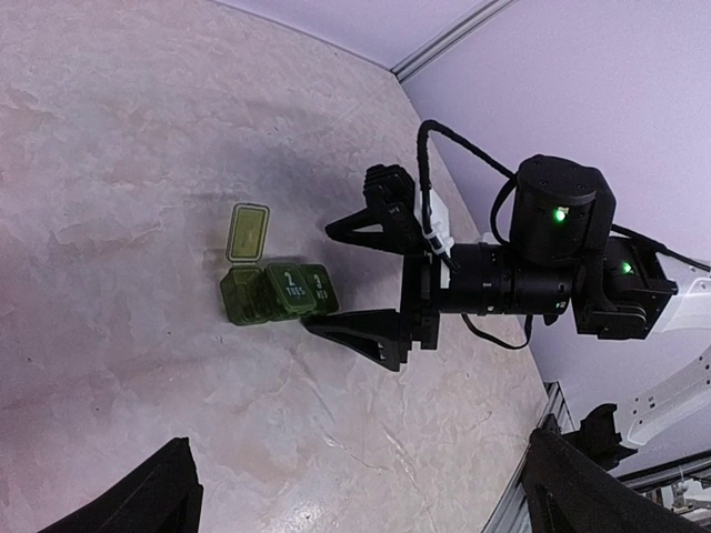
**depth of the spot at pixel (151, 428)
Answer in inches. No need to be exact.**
Maybe 7 in.

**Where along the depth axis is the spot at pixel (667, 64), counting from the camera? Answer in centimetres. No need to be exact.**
Roughly 48 cm from the viewpoint.

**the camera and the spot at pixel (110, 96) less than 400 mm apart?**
yep

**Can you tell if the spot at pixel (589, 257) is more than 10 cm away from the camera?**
yep

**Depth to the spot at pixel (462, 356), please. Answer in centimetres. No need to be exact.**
Depth: 46 cm.

